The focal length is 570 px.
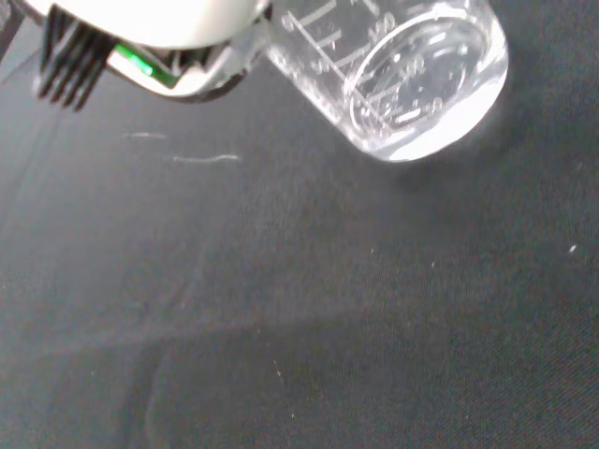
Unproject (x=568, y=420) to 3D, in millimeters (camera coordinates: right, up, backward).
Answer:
(62, -46, -135)

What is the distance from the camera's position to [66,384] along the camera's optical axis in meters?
0.278

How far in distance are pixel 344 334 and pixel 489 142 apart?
0.258 feet

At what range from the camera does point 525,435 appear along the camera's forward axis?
0.139 metres

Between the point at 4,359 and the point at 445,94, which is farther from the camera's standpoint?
the point at 4,359

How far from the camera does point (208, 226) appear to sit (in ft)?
0.871

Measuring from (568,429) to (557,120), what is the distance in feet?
0.301

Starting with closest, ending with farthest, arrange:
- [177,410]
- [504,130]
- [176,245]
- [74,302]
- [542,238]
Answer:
[542,238]
[504,130]
[177,410]
[176,245]
[74,302]

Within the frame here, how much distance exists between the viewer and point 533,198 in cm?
16.8

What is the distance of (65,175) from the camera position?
40.6 cm

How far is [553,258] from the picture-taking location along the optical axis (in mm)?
156

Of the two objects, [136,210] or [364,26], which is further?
[136,210]

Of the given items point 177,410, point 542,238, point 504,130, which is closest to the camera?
point 542,238

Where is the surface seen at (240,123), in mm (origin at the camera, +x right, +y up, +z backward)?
(-32, 53, -292)

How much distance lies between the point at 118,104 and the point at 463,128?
0.936 ft

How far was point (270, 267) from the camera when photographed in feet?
0.741

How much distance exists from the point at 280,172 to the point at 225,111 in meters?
0.074

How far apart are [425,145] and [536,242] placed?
0.055 meters

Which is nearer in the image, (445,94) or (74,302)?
(445,94)

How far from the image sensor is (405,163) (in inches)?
8.14

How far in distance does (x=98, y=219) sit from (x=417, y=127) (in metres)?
0.219

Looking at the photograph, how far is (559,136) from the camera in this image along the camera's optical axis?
0.568 ft

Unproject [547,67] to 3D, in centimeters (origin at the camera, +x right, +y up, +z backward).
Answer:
(8.0, 5.1, -18.8)
